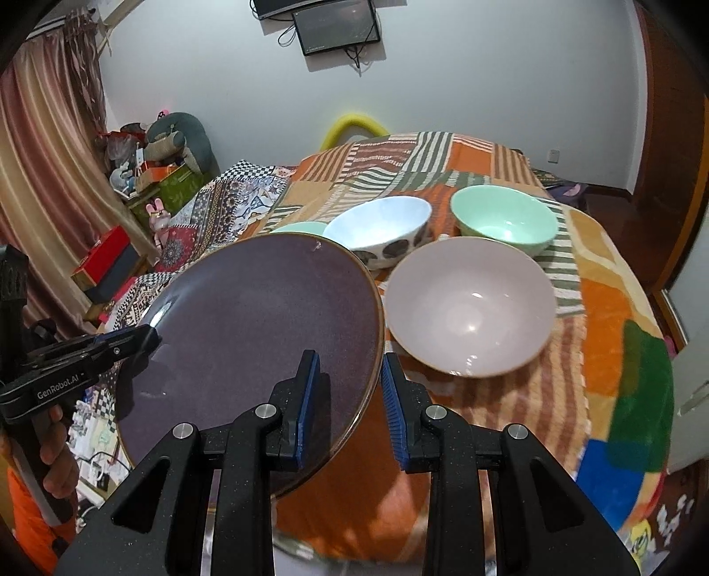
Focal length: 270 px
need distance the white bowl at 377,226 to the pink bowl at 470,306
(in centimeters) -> Approximately 18.6 centimeters.
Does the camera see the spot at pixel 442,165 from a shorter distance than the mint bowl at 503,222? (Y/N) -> N.
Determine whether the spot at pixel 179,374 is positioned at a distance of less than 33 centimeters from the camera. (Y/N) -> Y.
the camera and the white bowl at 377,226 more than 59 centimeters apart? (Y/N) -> N.
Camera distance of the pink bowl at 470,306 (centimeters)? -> Approximately 25.8 centimeters.
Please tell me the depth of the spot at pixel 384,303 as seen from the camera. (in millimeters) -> Approximately 235 millimeters.
